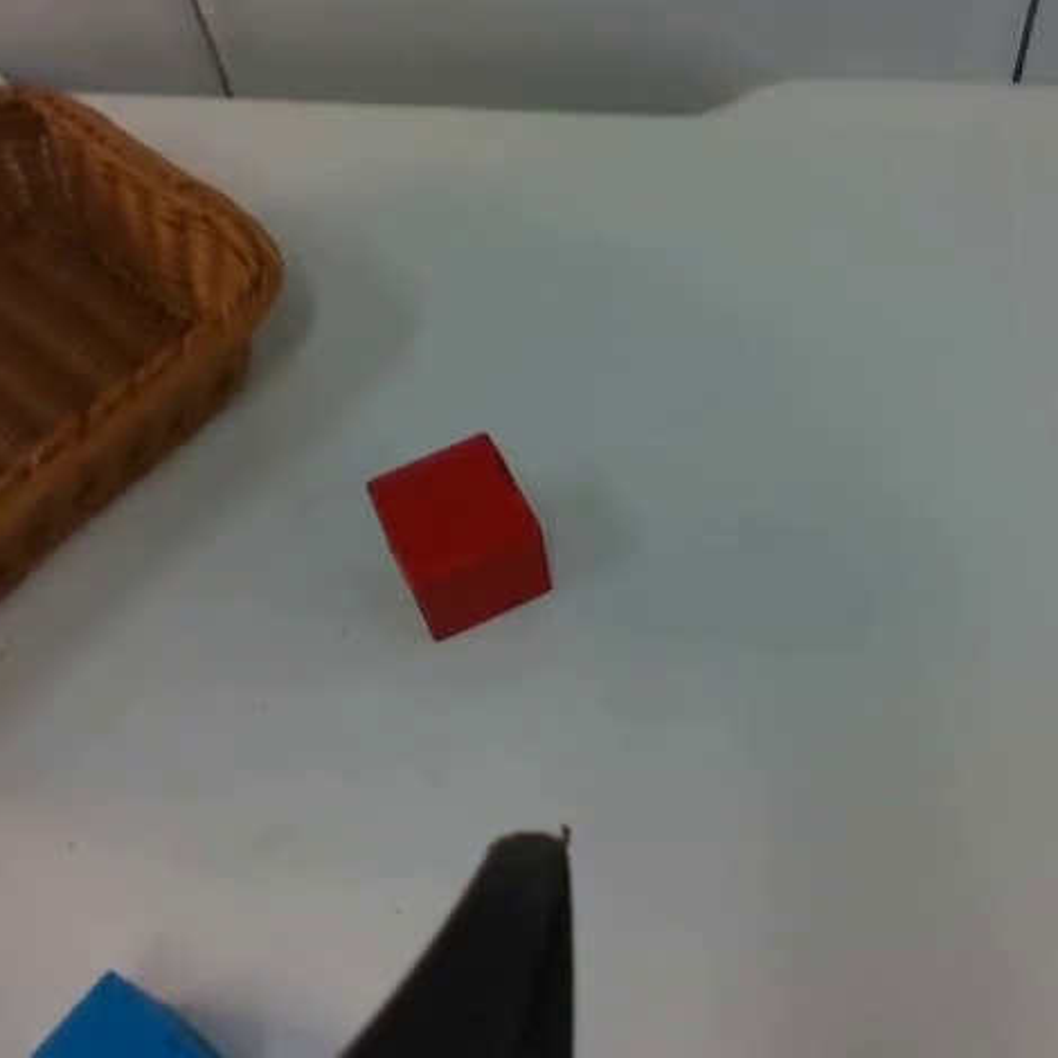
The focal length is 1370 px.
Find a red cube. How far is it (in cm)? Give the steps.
Pixel: (462, 534)
Opposite edges: (429, 456), (499, 614)
Size in the image = sqrt((499 - 429)^2 + (614 - 456)^2) = 173 px
Real size ≈ 6.5 cm
Distance = focal length * real size / size in the image = 1370 * 6.5 / 173 = 51.5 cm
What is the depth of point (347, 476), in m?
0.56
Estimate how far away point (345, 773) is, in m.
0.49
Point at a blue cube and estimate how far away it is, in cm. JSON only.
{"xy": [120, 1020], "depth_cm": 40.4}
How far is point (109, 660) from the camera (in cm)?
52.1
